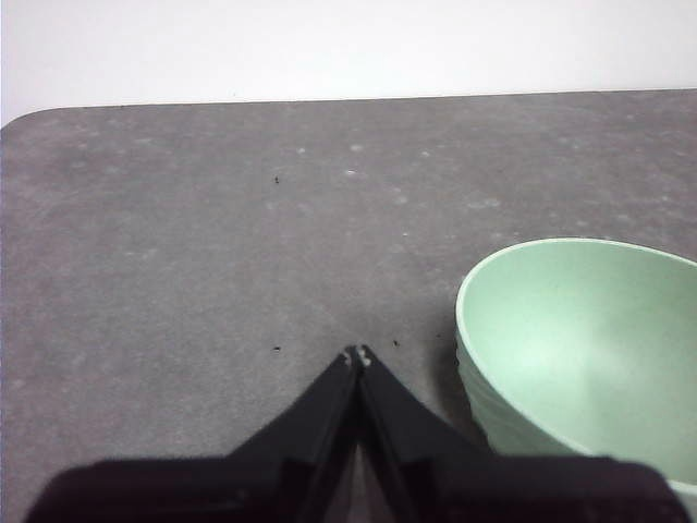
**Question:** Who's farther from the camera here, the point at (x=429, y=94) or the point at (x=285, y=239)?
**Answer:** the point at (x=429, y=94)

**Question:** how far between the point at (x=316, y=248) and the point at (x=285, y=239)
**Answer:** 1.2 in

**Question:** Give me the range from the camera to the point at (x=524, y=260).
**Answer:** 10.4 in

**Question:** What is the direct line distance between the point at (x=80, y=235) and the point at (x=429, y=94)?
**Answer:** 22.1 in

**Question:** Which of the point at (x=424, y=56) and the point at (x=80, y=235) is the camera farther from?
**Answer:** the point at (x=424, y=56)

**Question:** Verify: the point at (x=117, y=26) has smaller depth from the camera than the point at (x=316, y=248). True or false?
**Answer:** false

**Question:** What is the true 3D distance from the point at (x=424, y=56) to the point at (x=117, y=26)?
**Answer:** 17.0 in

